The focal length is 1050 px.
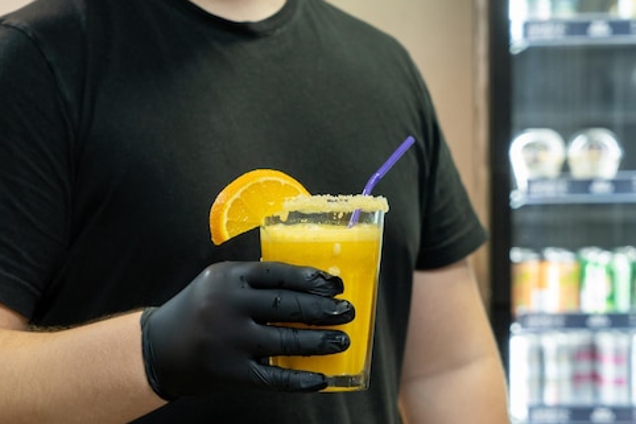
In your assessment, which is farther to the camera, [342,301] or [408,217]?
[408,217]

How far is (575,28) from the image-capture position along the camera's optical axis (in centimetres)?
307

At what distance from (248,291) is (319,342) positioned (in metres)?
0.09

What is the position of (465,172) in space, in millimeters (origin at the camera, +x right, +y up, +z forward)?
(504, 136, 3623)

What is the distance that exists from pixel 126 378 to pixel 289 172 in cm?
42

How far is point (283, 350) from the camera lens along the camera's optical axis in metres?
1.05

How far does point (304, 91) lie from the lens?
1.51 meters

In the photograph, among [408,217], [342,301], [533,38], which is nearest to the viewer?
[342,301]

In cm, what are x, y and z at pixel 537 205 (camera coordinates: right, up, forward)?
(72, 2, 345)

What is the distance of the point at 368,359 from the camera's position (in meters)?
1.14

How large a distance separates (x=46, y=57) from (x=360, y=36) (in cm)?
55

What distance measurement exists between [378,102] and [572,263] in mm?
1854

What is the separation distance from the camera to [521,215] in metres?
3.44

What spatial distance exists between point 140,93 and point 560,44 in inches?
85.7

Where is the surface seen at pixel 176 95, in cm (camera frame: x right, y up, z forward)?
(-19, 15, 140)

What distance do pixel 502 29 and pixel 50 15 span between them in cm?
187

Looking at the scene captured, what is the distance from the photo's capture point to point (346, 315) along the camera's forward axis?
41.0 inches

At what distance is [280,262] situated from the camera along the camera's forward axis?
107cm

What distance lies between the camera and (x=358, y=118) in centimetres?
156

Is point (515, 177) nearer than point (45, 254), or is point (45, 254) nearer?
point (45, 254)

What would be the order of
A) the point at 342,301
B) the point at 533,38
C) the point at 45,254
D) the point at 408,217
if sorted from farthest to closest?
the point at 533,38 > the point at 408,217 > the point at 45,254 > the point at 342,301

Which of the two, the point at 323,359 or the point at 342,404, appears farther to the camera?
the point at 342,404

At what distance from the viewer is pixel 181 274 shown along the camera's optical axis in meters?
1.34
